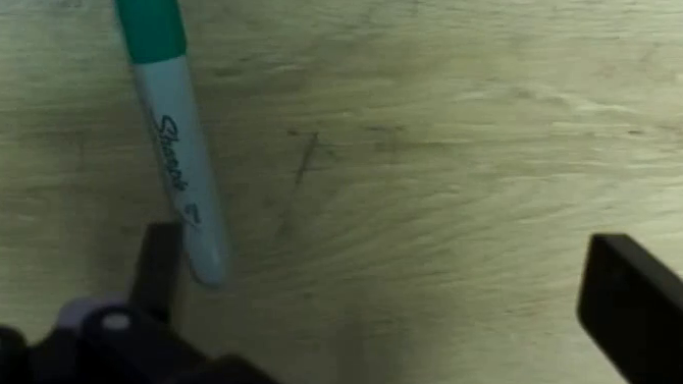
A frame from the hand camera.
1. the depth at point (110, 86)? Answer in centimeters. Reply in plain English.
The camera is separated from point (110, 86) by 26.0 cm.
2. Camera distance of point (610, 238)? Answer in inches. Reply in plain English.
Point (610, 238) sits 6.3 in from the camera.
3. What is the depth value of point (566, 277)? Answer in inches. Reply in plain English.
Seen from the camera, point (566, 277) lies at a depth of 13.8 in.
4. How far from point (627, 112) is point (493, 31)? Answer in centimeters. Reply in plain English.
The distance separating point (493, 31) and point (627, 112) is roughly 7.4 cm.
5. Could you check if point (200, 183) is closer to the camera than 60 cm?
yep
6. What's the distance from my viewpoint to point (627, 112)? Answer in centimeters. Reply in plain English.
The camera sees point (627, 112) at a depth of 33.7 cm.
